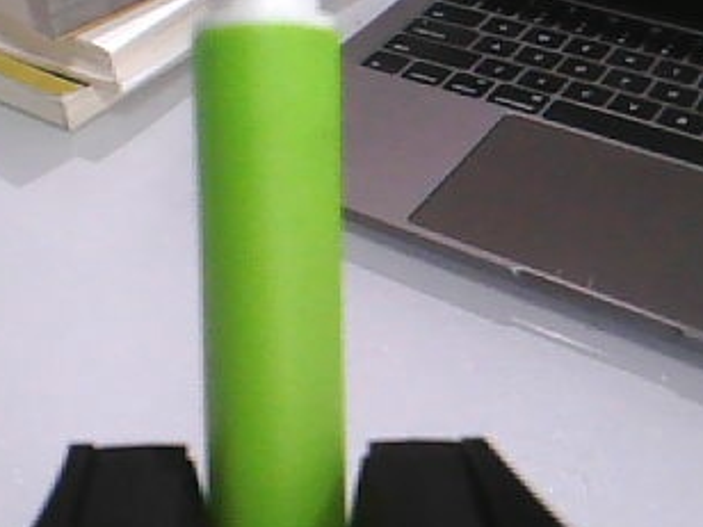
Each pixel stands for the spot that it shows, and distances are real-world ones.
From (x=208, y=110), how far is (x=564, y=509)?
0.23 meters

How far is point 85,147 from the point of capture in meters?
0.43

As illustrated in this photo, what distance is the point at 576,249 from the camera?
380 mm

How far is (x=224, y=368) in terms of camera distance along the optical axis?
10.4 centimetres

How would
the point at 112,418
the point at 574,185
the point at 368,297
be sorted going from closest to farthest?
the point at 112,418 → the point at 368,297 → the point at 574,185

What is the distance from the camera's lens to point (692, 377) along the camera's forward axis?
347mm

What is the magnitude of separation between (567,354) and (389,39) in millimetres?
194

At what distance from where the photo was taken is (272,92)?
99 mm

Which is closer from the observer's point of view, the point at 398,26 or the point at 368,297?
the point at 368,297

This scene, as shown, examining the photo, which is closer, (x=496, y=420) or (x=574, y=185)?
(x=496, y=420)

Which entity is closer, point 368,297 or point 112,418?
point 112,418

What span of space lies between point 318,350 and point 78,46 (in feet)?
1.15

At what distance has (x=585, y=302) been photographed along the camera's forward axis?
36.6 cm

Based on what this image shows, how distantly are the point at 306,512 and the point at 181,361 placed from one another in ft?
0.79

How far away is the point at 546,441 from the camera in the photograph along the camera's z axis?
324mm

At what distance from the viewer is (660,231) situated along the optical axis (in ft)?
1.28

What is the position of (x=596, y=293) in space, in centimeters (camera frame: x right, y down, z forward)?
(7.7, 0.9, 36.3)

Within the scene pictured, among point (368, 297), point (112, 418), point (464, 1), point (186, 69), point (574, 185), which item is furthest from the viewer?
point (464, 1)

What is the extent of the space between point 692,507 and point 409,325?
0.320 feet

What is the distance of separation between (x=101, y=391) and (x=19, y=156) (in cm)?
13.5

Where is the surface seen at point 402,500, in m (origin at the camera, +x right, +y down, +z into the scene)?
(0.005, 0.021, 0.103)

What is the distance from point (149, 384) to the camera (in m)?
0.33

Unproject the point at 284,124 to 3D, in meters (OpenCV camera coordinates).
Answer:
(-0.006, -0.012, 0.100)
